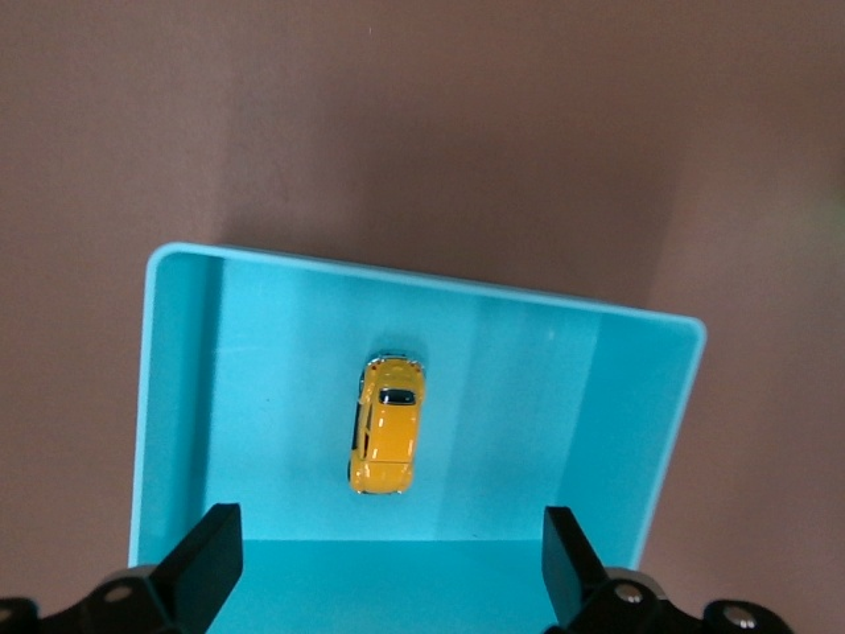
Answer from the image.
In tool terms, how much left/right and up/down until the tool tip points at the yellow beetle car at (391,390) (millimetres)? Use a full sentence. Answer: Aligning the claw with the yellow beetle car at (391,390) in the tool frame takes 14 millimetres left and 1 millimetre up.
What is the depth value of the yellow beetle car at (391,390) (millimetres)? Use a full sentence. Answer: The estimated depth of the yellow beetle car at (391,390) from the camera is 344 millimetres.
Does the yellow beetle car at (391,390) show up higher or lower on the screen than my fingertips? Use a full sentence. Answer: The yellow beetle car at (391,390) is higher in the camera image.
